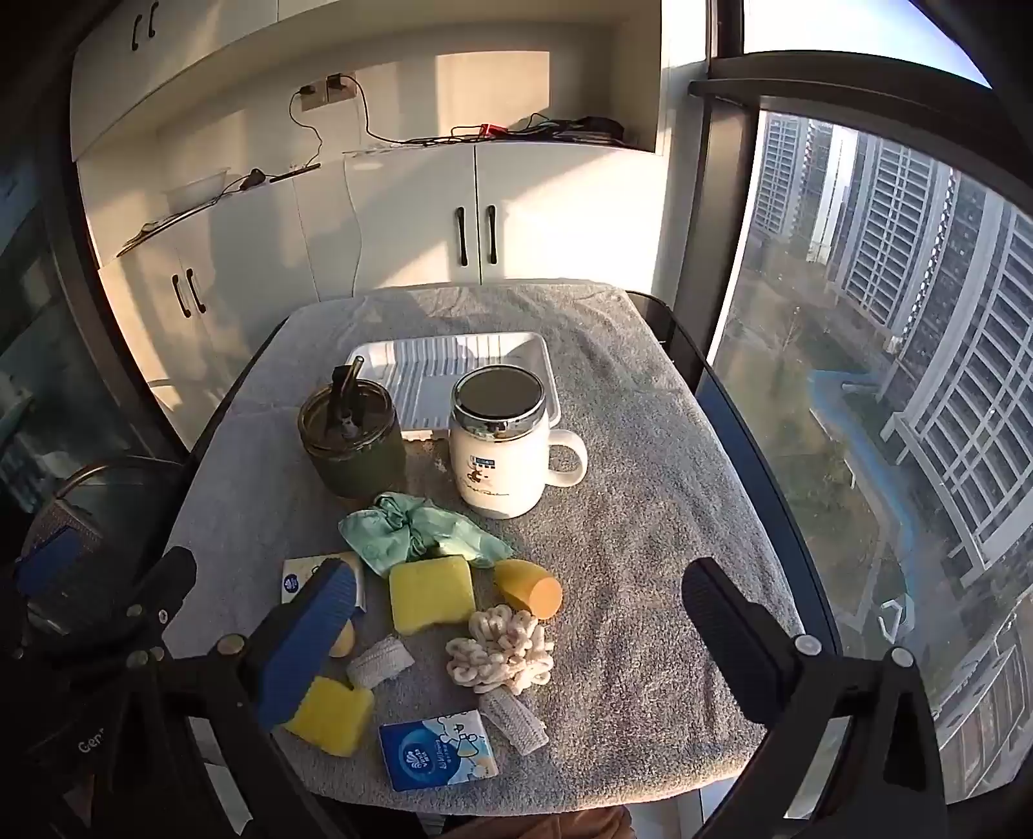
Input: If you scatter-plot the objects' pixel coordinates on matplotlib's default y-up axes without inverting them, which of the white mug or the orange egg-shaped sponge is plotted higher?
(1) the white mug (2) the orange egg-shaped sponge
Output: 2
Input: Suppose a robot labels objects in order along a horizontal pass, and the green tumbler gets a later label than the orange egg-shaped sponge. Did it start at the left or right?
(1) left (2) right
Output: 2
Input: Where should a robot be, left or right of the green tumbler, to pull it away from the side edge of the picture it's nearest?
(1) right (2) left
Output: 1
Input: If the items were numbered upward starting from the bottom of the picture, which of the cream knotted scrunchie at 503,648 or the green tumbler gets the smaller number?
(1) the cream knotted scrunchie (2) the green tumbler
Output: 1
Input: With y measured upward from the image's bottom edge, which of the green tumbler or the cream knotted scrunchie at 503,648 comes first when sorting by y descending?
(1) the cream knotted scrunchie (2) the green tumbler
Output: 2
